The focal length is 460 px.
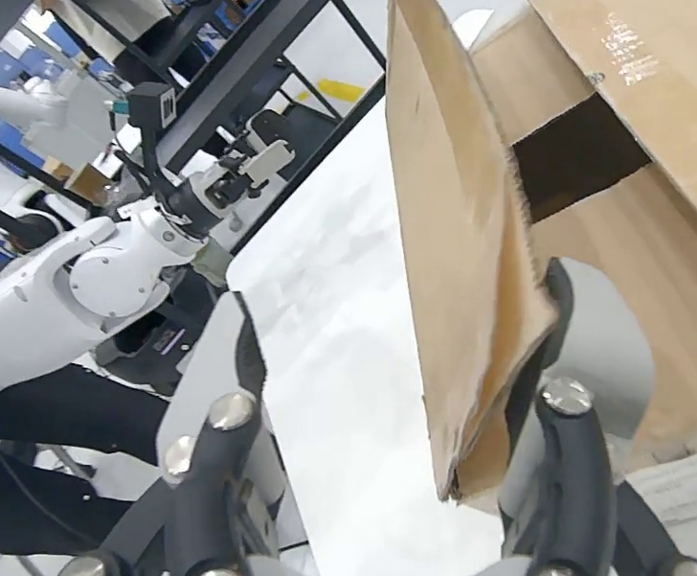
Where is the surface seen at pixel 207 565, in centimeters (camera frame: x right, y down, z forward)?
(-2.0, 4.0, 7.0)

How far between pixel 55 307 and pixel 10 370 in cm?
8.7

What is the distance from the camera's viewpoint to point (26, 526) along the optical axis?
82.3cm

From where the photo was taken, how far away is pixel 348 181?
0.68 metres

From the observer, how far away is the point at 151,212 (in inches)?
19.04

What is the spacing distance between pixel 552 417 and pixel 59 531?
101.4 centimetres

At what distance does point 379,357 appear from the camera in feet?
1.52

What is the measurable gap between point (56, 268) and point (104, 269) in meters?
0.04

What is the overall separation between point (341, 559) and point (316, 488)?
6.6cm

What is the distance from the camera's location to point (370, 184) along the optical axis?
0.64 metres

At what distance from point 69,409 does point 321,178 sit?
0.60m

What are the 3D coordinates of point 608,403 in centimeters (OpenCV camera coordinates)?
(4.8, 2.3, 8.2)

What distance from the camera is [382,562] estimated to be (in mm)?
359

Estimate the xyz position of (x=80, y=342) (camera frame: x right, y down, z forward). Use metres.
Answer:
(-0.274, 0.060, 0.512)

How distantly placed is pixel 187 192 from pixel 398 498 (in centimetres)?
34.1

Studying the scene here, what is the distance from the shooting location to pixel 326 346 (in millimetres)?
521

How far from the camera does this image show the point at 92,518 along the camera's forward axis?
0.88 meters

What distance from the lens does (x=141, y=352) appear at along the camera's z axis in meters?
1.32
